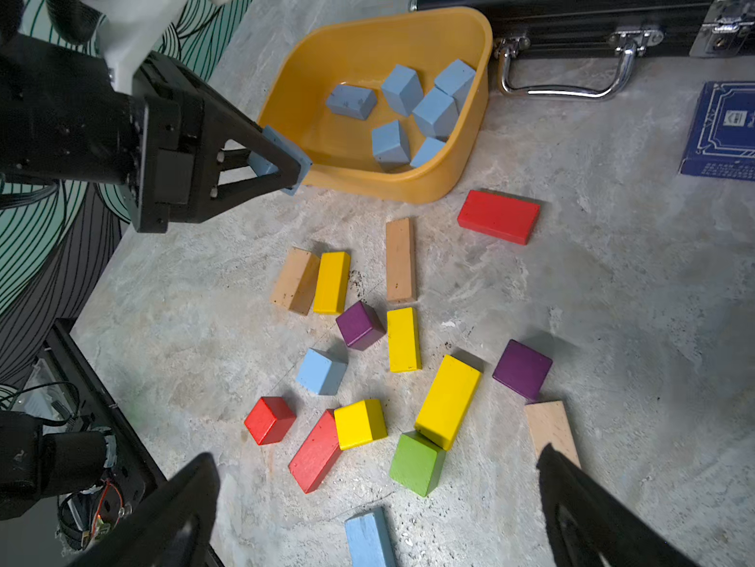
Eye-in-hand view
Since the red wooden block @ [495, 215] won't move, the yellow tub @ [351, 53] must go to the right in the image to meet it.
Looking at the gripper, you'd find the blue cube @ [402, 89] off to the right in this shot.
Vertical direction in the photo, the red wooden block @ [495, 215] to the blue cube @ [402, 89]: up.
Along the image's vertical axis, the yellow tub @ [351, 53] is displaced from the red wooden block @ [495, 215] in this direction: up.
